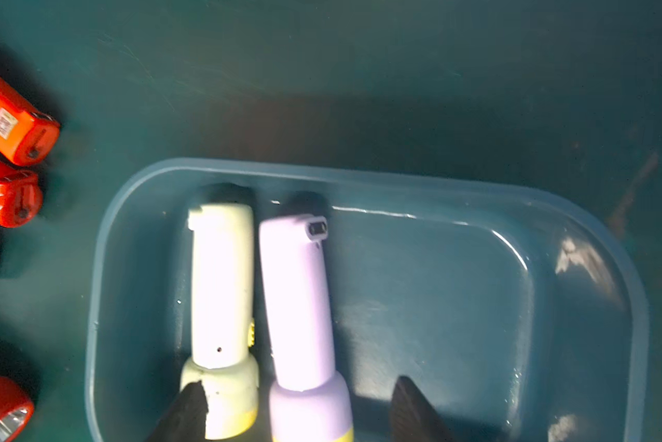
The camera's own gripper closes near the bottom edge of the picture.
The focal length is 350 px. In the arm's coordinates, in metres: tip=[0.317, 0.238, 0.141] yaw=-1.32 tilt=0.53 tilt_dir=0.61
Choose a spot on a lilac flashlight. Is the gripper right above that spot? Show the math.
Lilac flashlight: pixel (297, 300)
Where the gripper would land: (326, 314)
Gap right in the picture ≈ -0.014 m
Gap up in the picture ≈ 0.009 m
Picture right, in the arm's axes = (cos(yaw), sin(yaw)) = (cos(-1.32), sin(-1.32)) = (0.248, -0.969)
Picture up, in the arm's axes = (-sin(yaw), cos(yaw)) = (0.969, 0.248)
Move = gap right * picture right + gap up * picture up = -0.014 * (0.248, -0.969) + 0.009 * (0.969, 0.248) = (0.005, 0.016) m
New position = tip + move = (0.317, 0.238) + (0.005, 0.016) = (0.322, 0.254) m
Distance to move = sqrt(0.005^2 + 0.016^2) = 0.017 m
Lined up (within 0.02 m)? 0.017 < 0.02, so yes
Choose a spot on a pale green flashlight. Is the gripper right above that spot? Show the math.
Pale green flashlight: pixel (224, 290)
Where the gripper would land: (326, 314)
Gap right in the picture ≈ -0.058 m
Gap up in the picture ≈ 0.012 m
Picture right, in the arm's axes = (cos(yaw), sin(yaw)) = (cos(-1.32), sin(-1.32)) = (0.248, -0.969)
Picture up, in the arm's axes = (-sin(yaw), cos(yaw)) = (0.969, 0.248)
Move = gap right * picture right + gap up * picture up = -0.058 * (0.248, -0.969) + 0.012 * (0.969, 0.248) = (-0.003, 0.059) m
New position = tip + move = (0.317, 0.238) + (-0.003, 0.059) = (0.314, 0.297) m
Distance to move = sqrt((-0.003)^2 + 0.059^2) = 0.059 m
Lined up (within 0.02 m)? 0.059 >= 0.02, so no
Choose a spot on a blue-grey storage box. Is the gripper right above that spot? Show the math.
Blue-grey storage box: pixel (632, 290)
Where the gripper would land: (326, 314)
Gap right in the picture ≈ 0.121 m
Gap up in the picture ≈ 0.024 m
Picture right, in the arm's axes = (cos(yaw), sin(yaw)) = (cos(-1.32), sin(-1.32)) = (0.248, -0.969)
Picture up, in the arm's axes = (-sin(yaw), cos(yaw)) = (0.969, 0.248)
Move = gap right * picture right + gap up * picture up = 0.121 * (0.248, -0.969) + 0.024 * (0.969, 0.248) = (0.053, -0.111) m
New position = tip + move = (0.317, 0.238) + (0.053, -0.111) = (0.370, 0.127) m
Distance to move = sqrt(0.053^2 + (-0.111)^2) = 0.123 m
Lined up (within 0.02 m)? 0.123 >= 0.02, so no
